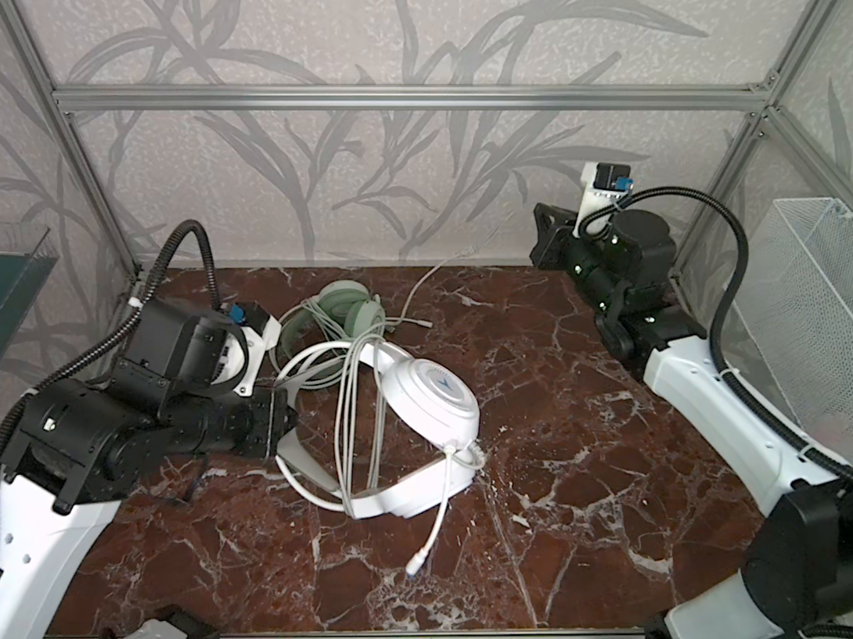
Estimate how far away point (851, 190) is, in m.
0.818
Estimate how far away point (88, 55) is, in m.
0.926
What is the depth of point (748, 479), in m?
0.496
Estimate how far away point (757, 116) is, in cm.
98.1
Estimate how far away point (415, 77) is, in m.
0.963
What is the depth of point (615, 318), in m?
0.625
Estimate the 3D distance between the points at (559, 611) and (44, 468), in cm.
71.0
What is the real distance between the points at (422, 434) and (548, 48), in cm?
73.0
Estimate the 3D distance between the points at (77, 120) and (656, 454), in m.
1.143
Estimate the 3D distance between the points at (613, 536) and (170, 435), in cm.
72.1
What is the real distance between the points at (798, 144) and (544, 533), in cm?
72.5
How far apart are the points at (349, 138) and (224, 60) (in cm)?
24.5
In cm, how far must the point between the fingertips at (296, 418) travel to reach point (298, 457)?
5.0
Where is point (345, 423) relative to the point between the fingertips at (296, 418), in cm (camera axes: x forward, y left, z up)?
-8.3, -5.8, 0.9
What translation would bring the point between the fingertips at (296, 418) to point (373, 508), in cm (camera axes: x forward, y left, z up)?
-9.3, -8.5, -6.8
